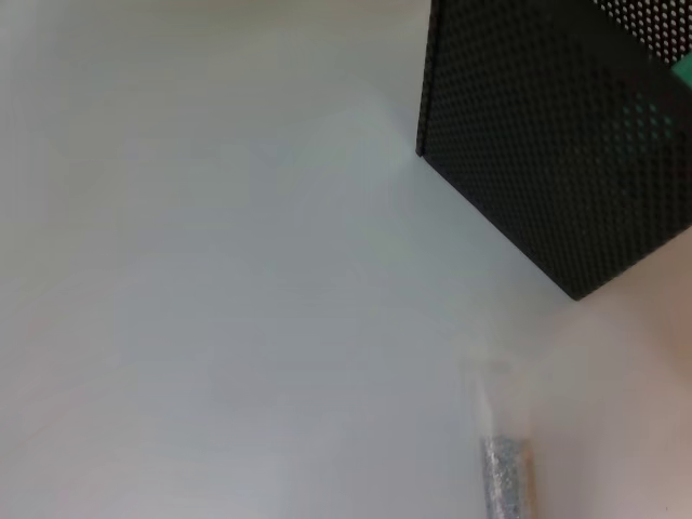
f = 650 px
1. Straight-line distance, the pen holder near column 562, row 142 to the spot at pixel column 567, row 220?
1.1 in
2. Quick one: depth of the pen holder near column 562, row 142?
6.0 in
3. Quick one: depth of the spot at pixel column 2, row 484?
7.8 in
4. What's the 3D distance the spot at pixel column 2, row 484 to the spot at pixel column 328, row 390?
4.0 in
